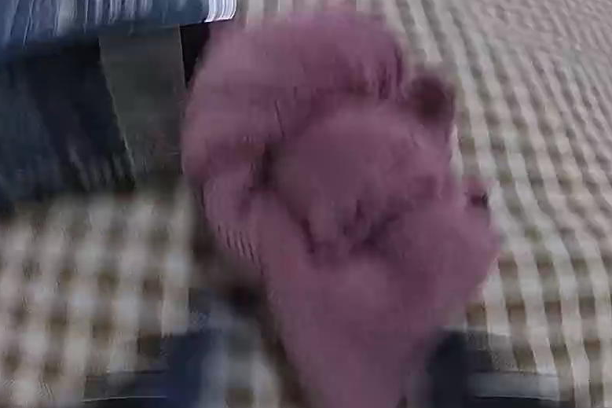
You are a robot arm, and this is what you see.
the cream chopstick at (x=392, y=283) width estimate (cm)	No cream chopstick in this image
the purple rag at (x=324, y=196) span (cm)	7.5
